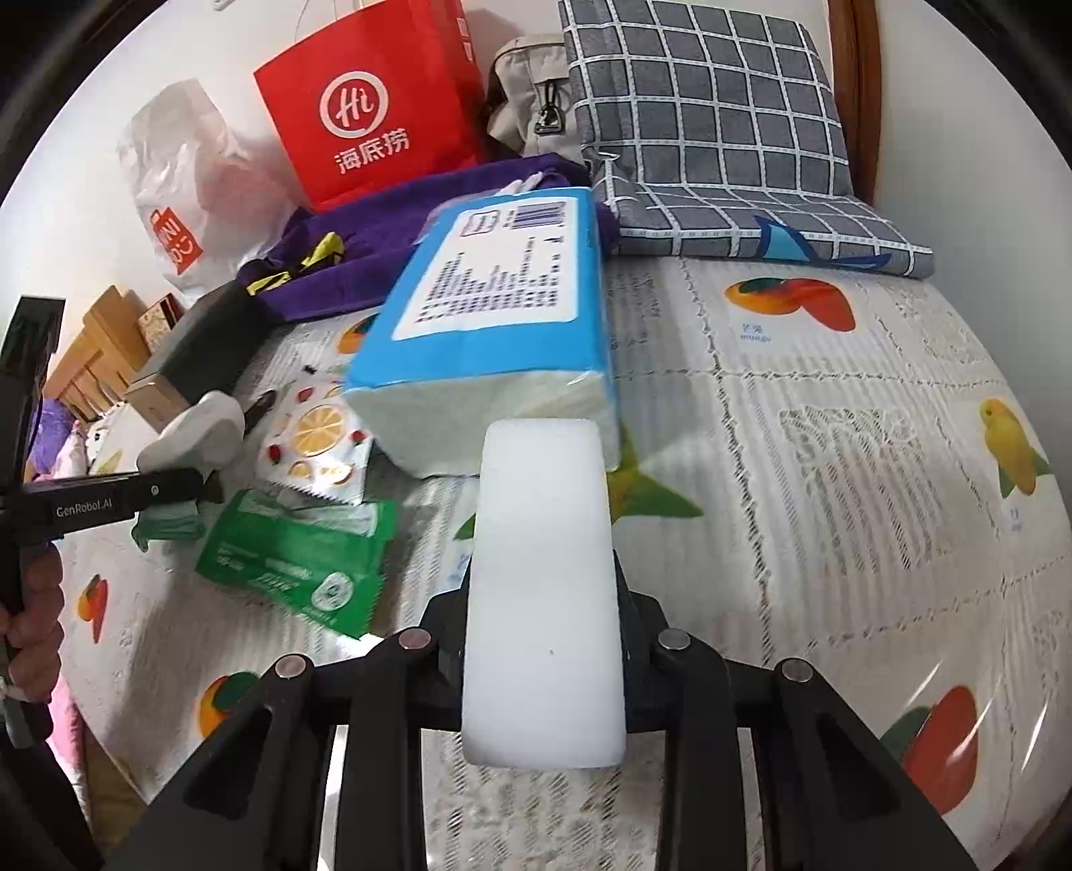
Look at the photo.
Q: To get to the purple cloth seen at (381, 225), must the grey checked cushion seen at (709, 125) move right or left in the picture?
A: Left
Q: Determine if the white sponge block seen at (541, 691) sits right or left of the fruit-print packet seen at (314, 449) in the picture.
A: Right
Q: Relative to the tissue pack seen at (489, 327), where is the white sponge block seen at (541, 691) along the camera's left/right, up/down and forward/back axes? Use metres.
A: Right: 0.017 m; down: 0.083 m; back: 0.060 m
